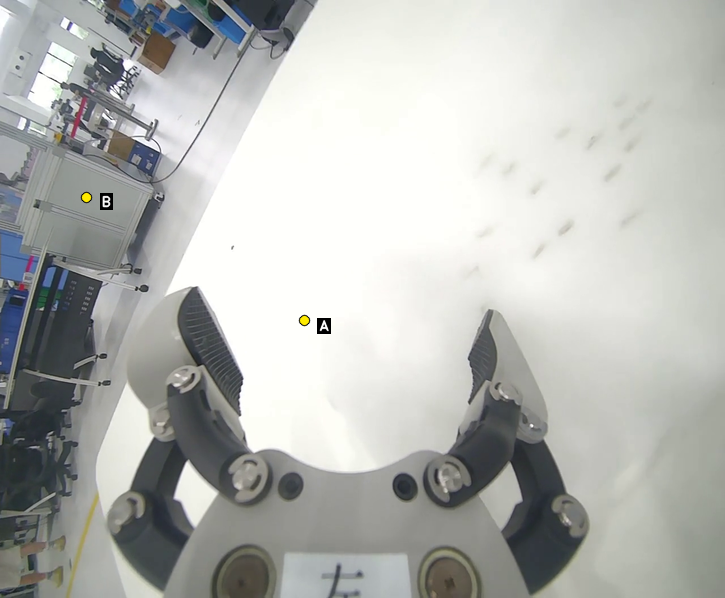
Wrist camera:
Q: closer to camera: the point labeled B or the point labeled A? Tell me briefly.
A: The point labeled A, it seems.
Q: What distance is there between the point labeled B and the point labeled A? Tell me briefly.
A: About 3246 millimeters.
